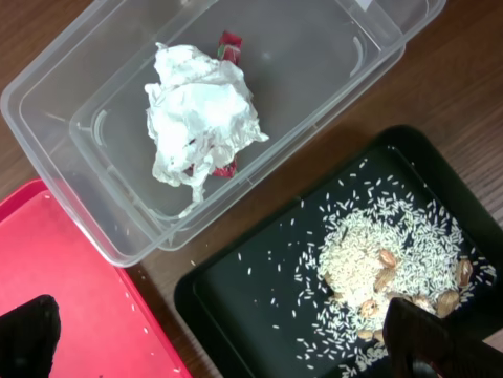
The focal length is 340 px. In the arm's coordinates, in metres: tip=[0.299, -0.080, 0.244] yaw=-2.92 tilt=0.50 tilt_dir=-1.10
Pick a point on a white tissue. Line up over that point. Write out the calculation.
White tissue: at (201, 113)
Where the gripper would land: (255, 235)
Gap right in the image ≈ -0.047 m
Gap up in the image ≈ 0.114 m
Image right, in the arm's axes = (cos(yaw), sin(yaw)) = (cos(-2.92), sin(-2.92)) = (-0.976, -0.220)
Image up, in the arm's axes = (-sin(yaw), cos(yaw)) = (0.220, -0.976)
Move = gap right × image right + gap up × image up = -0.047 × (-0.976, -0.220) + 0.114 × (0.220, -0.976) = (0.071, -0.101) m
Goal = tip + move = (0.299, -0.080) + (0.071, -0.101) = (0.370, -0.181) m
Length of the move = √(0.071² + (-0.101)²) = 0.123 m
Lined up before the move (within 0.02 m)? 0.123 ≥ 0.02, so no
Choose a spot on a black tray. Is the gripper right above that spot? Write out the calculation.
Black tray: at (227, 311)
Where the gripper would land: (255, 235)
Gap right in the image ≈ -0.029 m
Gap up in the image ≈ -0.078 m
Image right, in the arm's axes = (cos(yaw), sin(yaw)) = (cos(-2.92), sin(-2.92)) = (-0.976, -0.220)
Image up, in the arm's axes = (-sin(yaw), cos(yaw)) = (0.220, -0.976)
Move = gap right × image right + gap up × image up = -0.029 × (-0.976, -0.220) + (-0.078) × (0.220, -0.976) = (0.011, 0.083) m
Goal = tip + move = (0.299, -0.080) + (0.011, 0.083) = (0.310, 0.003) m
Length of the move = √(0.011² + 0.083²) = 0.084 m
Lined up (within 0.02 m)? 0.084 ≥ 0.02, so no
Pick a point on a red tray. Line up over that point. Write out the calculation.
Red tray: at (22, 255)
Where the gripper would land: (255, 235)
Gap right in the image ≈ -0.265 m
Gap up in the image ≈ -0.027 m
Image right, in the arm's axes = (cos(yaw), sin(yaw)) = (cos(-2.92), sin(-2.92)) = (-0.976, -0.220)
Image up, in the arm's axes = (-sin(yaw), cos(yaw)) = (0.220, -0.976)
Move = gap right × image right + gap up × image up = -0.265 × (-0.976, -0.220) + (-0.027) × (0.220, -0.976) = (0.253, 0.085) m
Goal = tip + move = (0.299, -0.080) + (0.253, 0.085) = (0.552, 0.005) m
Length of the move = √(0.253² + 0.085²) = 0.267 m
Lined up before the move (within 0.02 m)? 0.267 ≥ 0.02, so no
